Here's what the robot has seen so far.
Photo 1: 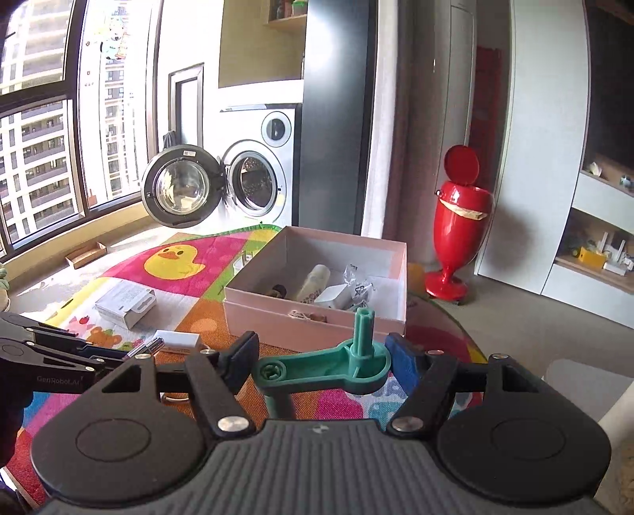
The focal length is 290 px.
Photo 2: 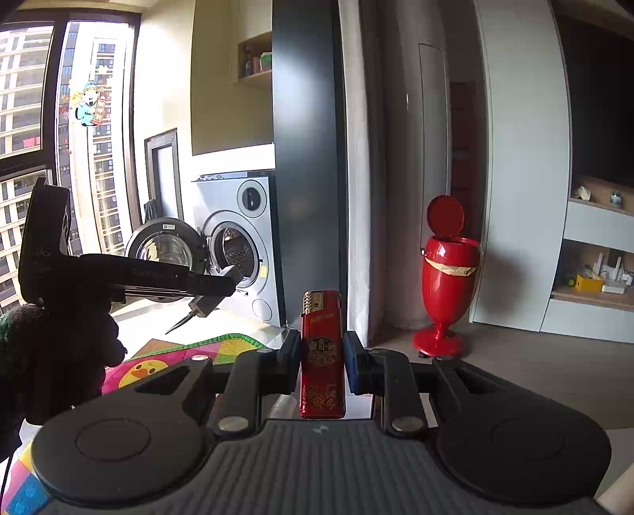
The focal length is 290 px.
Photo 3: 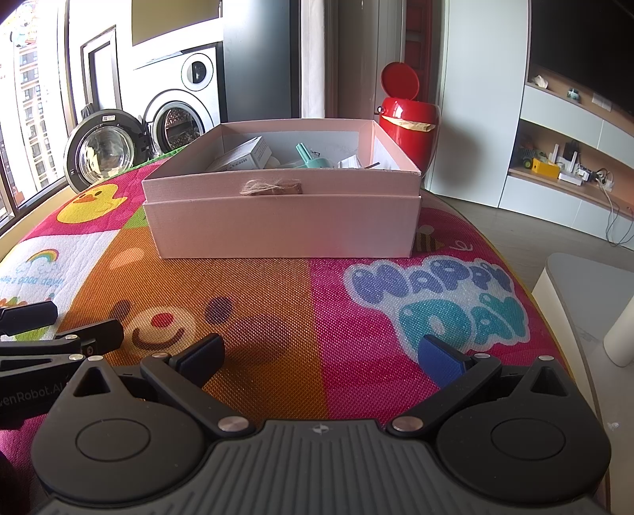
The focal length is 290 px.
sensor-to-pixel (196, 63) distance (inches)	39.6
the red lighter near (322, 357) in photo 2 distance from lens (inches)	4.7
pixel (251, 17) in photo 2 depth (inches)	55.4
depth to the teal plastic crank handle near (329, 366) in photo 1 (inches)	4.7
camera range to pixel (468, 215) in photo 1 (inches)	42.8
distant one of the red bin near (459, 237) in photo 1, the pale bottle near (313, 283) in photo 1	red bin
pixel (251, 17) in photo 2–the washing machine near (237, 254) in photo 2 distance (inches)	63.4
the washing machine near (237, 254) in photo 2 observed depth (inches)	66.4
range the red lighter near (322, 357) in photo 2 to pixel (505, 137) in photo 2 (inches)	59.5
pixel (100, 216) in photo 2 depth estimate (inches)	74.1
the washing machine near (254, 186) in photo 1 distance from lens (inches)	66.3
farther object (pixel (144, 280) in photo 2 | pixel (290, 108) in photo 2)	pixel (290, 108) in photo 2
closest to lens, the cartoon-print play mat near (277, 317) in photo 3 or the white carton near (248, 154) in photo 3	cartoon-print play mat
